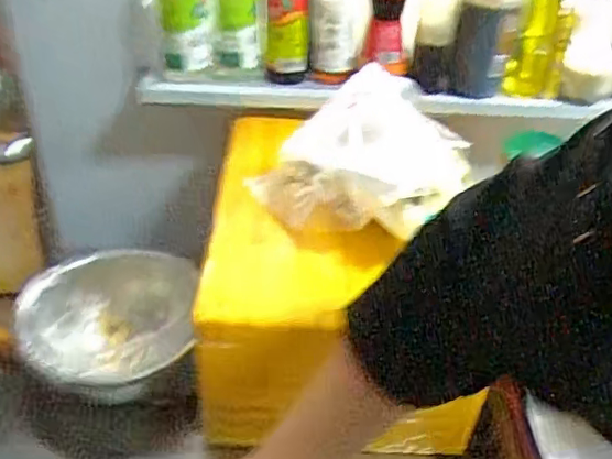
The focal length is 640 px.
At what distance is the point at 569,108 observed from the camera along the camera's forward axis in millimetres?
860

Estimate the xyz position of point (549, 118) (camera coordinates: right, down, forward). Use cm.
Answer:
(33.7, -15.4, 87.0)

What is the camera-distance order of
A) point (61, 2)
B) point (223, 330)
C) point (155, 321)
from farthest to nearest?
point (155, 321)
point (61, 2)
point (223, 330)

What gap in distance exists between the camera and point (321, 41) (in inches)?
33.12

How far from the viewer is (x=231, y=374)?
2.044ft

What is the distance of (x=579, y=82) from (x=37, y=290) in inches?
30.05

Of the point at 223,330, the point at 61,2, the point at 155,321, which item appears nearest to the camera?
the point at 223,330

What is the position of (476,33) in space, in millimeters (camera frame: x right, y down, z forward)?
(239, -275, 891)

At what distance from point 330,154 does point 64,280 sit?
0.406 m

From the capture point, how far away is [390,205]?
0.614m

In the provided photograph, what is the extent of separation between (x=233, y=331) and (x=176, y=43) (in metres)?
0.433

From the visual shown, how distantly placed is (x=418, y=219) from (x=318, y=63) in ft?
1.115

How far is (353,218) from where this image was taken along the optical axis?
0.625 metres

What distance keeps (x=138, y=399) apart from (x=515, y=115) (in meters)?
0.611

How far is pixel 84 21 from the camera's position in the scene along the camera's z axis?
0.761 metres

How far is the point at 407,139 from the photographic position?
63.8 cm

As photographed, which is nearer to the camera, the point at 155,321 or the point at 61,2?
the point at 61,2

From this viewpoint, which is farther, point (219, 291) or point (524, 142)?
point (524, 142)

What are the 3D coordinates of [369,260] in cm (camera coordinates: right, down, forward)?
(6.5, 3.1, 64.6)

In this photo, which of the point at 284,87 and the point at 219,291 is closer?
the point at 219,291

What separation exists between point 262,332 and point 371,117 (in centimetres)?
23.1

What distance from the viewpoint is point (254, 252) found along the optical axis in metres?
0.659

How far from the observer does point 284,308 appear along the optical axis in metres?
0.595
